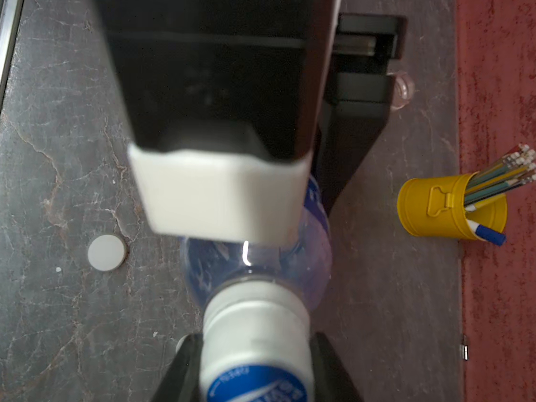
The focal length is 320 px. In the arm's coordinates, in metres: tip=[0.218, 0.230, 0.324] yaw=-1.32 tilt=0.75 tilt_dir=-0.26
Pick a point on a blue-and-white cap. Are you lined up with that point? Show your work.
Blue-and-white cap: at (257, 396)
Where the gripper would land if lowered vertically: (256, 354)
Error right in the image ≈ -0.008 m
Error up in the image ≈ -0.001 m
Image right, in the arm's axes = (cos(yaw), sin(yaw)) = (cos(-1.32), sin(-1.32)) = (0.248, -0.969)
Image up, in the arm's axes = (-sin(yaw), cos(yaw)) = (0.969, 0.248)
Move = error right · image right + error up · image up = -0.008 · (0.248, -0.969) + (-0.001) · (0.969, 0.248) = (-0.003, 0.008) m
Goal = tip + move = (0.218, 0.230) + (-0.003, 0.008) = (0.215, 0.238) m
Length of the move = √((-0.003)² + 0.008²) = 0.009 m
Lined up (within 0.02 m)? 0.009 < 0.02, so yes
